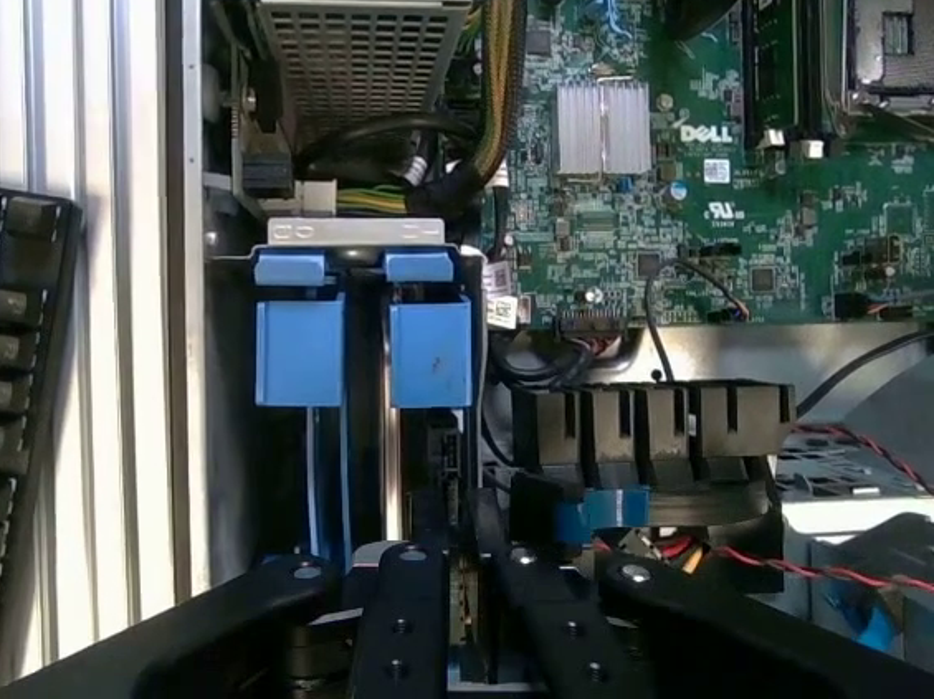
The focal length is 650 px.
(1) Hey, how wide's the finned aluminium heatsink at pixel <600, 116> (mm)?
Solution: 45
